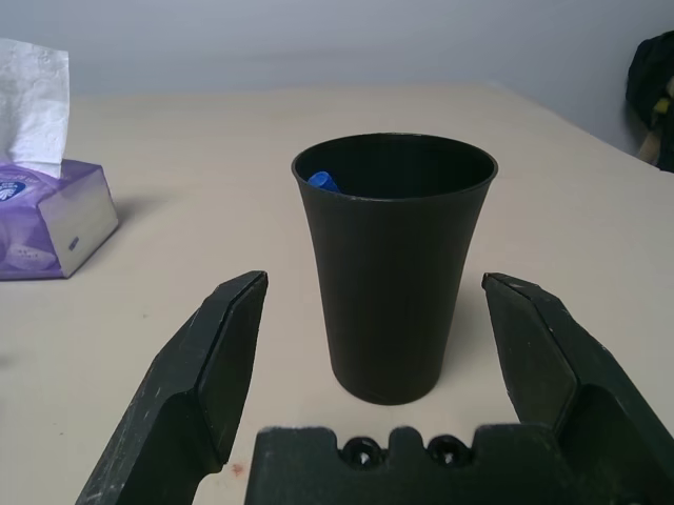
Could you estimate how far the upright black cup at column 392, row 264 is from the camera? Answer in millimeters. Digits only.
155
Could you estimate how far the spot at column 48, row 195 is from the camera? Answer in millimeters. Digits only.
301
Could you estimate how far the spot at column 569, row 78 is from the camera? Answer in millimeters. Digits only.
1238
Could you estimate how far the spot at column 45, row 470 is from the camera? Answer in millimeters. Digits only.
180
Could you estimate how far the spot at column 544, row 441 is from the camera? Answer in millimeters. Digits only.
61
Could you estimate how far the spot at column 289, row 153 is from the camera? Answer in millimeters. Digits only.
567
